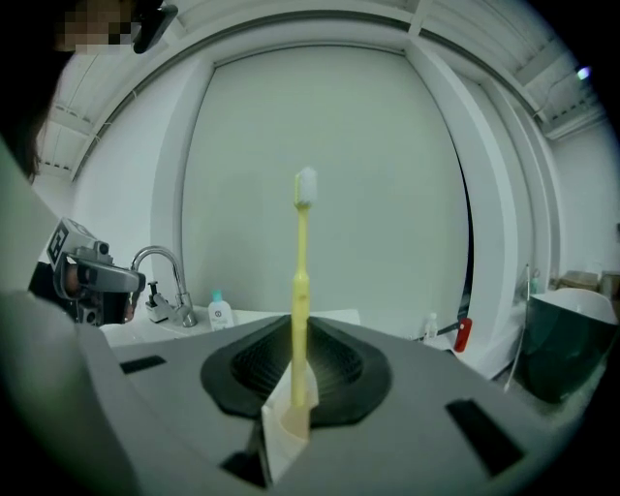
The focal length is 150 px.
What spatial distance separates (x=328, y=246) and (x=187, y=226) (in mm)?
674

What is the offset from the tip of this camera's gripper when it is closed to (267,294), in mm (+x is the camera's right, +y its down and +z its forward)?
(-150, 149, 489)

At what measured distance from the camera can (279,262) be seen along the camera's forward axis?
1.931 feet

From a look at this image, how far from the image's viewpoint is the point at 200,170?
0.596 metres

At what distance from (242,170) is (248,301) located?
0.581 metres

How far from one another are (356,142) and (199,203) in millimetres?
783

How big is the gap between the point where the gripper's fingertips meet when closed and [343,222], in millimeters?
519

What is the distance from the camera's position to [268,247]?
1.929ft

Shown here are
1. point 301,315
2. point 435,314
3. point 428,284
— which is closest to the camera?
point 301,315

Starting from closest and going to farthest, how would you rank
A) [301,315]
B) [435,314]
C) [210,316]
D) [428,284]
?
[301,315] < [210,316] < [435,314] < [428,284]

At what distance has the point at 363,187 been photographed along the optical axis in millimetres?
566

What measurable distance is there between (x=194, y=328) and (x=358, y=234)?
669 mm

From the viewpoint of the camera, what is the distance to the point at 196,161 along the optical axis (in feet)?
1.959

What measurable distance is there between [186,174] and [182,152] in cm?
14.5

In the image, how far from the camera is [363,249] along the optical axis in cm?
57.8

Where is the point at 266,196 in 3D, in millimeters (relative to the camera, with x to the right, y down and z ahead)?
(-158, -209, 582)

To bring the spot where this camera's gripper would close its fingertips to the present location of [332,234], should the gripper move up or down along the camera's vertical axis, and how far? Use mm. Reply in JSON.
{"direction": "up", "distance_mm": 99}

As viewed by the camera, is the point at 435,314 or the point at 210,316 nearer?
the point at 210,316

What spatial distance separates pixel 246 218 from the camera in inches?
23.15

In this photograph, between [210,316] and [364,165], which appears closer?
[210,316]

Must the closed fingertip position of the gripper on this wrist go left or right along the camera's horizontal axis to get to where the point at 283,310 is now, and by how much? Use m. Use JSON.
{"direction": "left", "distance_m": 0.087}

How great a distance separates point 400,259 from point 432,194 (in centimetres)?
35.9

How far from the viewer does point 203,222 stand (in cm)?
59.6

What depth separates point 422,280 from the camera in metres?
0.574

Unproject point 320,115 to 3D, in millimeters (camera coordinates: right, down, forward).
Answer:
(72, -623, 560)

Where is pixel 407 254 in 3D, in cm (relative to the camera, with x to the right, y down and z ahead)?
(45.1, 3.5, 57.1)
